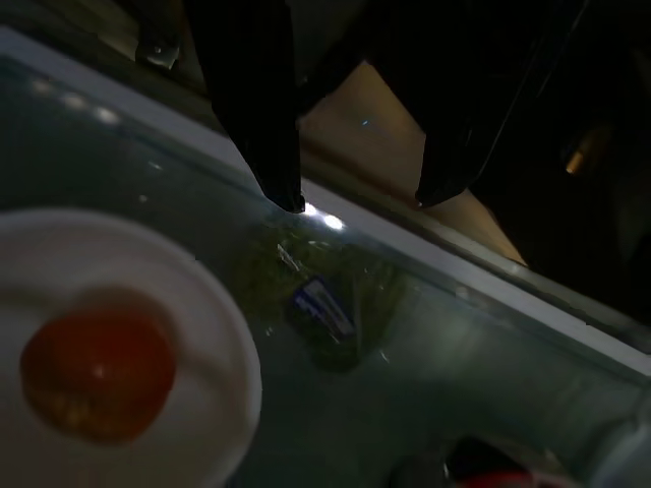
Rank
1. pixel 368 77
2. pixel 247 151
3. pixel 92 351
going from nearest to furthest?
pixel 247 151 → pixel 92 351 → pixel 368 77

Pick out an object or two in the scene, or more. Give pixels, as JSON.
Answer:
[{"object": "plate", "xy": [203, 336]}, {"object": "orange-red fruit", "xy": [97, 373]}]

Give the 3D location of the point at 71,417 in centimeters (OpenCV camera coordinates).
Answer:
(-12.3, 8.0, 19.5)

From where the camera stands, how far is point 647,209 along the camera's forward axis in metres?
0.530

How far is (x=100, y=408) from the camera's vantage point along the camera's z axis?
196 mm

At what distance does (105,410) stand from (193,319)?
5.9 centimetres

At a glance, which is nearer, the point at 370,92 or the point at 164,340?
the point at 164,340

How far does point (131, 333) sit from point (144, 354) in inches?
0.49

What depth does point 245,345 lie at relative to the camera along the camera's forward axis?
20.8cm

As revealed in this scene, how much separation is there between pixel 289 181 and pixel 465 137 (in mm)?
39

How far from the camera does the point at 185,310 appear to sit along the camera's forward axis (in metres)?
0.217

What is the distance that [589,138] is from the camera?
0.503 m

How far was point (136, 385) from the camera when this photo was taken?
202 millimetres

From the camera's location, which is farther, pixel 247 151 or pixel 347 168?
pixel 347 168

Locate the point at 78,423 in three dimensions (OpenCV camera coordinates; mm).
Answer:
(-120, 84, 196)

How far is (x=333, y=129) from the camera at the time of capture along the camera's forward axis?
1.640 feet

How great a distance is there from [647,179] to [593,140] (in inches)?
3.66

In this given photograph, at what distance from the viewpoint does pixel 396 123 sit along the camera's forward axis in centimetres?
49.9
